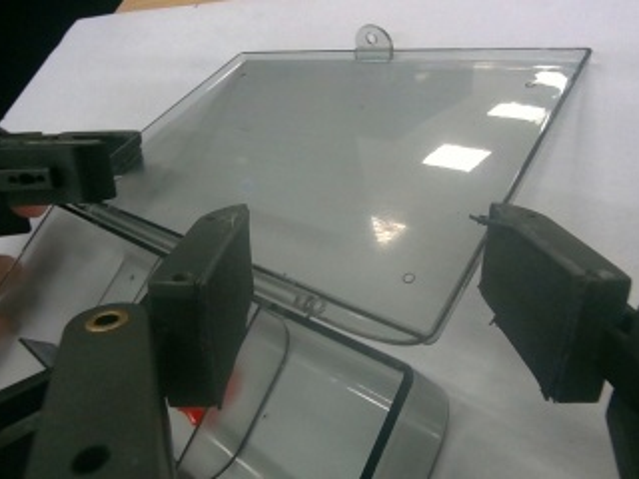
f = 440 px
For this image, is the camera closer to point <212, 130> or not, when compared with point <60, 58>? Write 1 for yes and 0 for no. 1
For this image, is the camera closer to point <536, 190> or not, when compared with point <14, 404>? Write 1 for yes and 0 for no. 0
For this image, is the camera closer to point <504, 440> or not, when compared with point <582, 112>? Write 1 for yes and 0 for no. 1
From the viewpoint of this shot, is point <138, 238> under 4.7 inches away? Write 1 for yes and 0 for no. 0
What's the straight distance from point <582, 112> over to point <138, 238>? 6.2 inches.
